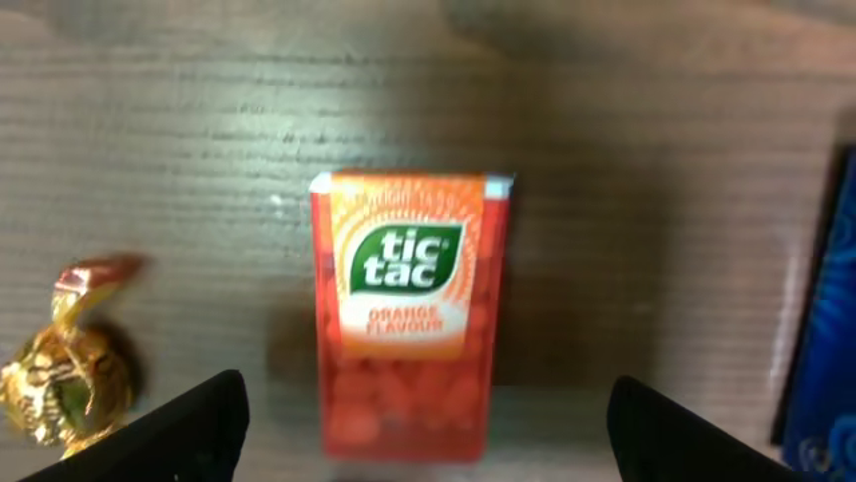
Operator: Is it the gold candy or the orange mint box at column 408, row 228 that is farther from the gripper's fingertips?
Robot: the gold candy
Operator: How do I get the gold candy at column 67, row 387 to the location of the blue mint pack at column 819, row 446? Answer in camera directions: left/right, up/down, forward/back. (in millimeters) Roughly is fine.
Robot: right 164 millimeters; down 13 millimeters; forward 2 millimeters
